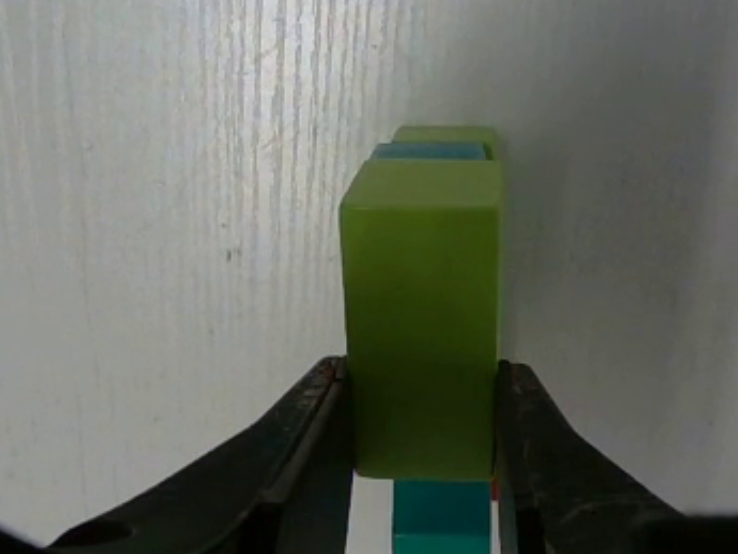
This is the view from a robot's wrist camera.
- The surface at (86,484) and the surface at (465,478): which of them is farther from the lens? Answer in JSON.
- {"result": "surface at (86,484)"}
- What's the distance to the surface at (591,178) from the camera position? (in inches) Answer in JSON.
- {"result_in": 8.7}
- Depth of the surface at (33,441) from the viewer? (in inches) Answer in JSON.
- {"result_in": 10.4}
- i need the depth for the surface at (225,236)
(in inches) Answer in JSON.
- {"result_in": 9.3}
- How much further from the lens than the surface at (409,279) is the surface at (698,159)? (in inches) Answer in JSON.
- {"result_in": 3.4}
